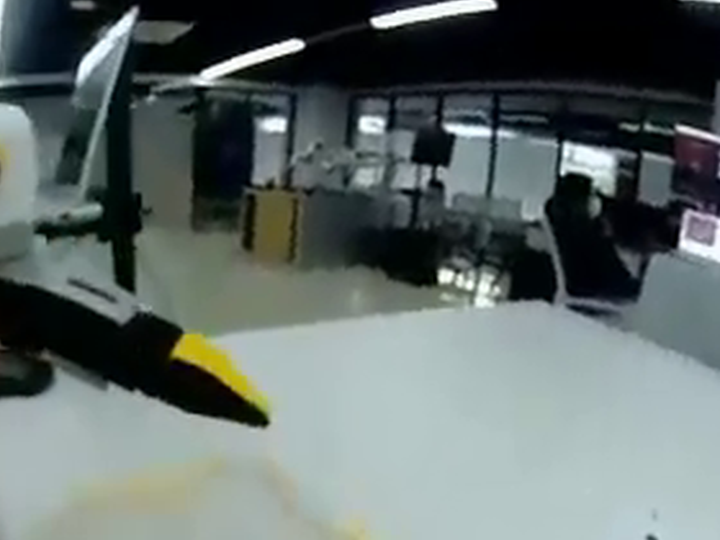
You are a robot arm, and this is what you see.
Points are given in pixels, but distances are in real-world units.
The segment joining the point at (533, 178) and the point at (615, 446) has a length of 5.30 m.
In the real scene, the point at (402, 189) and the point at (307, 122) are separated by 1.34 m, point to point.
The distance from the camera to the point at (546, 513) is 0.33 m.
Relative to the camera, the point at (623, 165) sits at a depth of 4.90 m.
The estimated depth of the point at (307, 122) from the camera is 5.77 m.
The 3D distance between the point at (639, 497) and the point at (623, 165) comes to 5.28 m.
